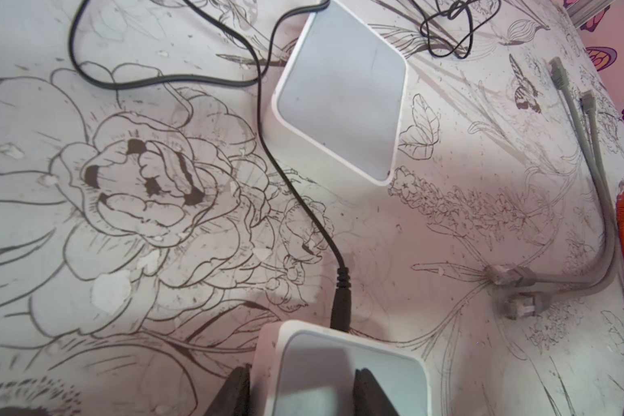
(1) So is the white switch located at (340, 392) left of the fingers, or right of them?
(A) right
(B) left
Solution: (A) right
(2) Report the depth value at the white switch located at (340, 392).
(A) 0.09 meters
(B) 0.17 meters
(C) 0.34 meters
(D) 0.04 meters
Solution: (A) 0.09 meters
